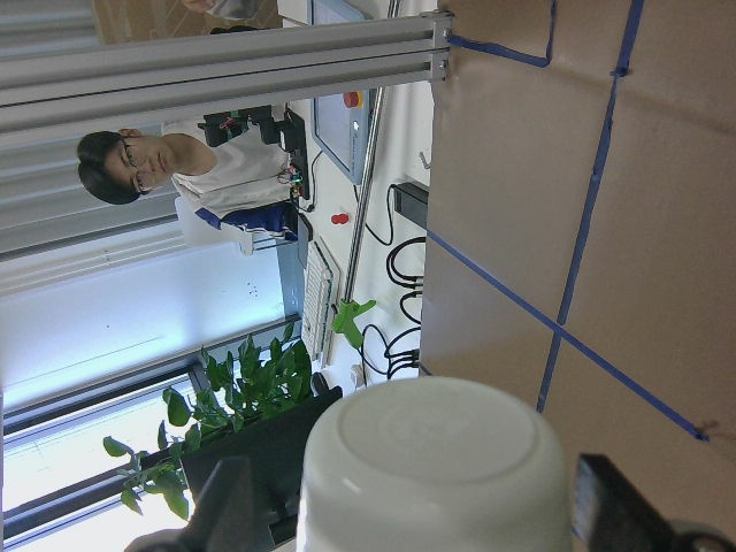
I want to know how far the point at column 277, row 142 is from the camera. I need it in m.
1.223
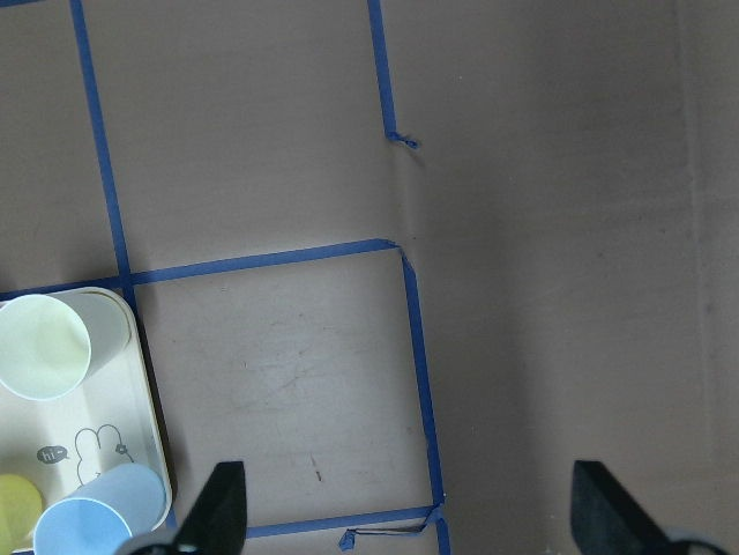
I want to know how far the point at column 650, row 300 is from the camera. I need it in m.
0.449
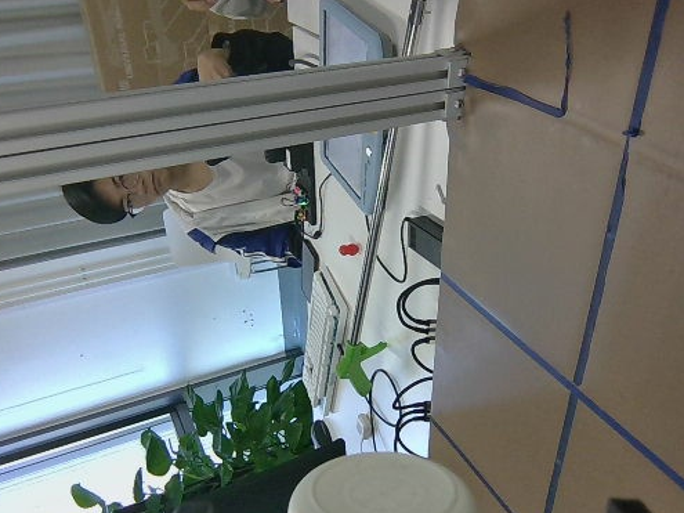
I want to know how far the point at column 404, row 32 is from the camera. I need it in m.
0.880
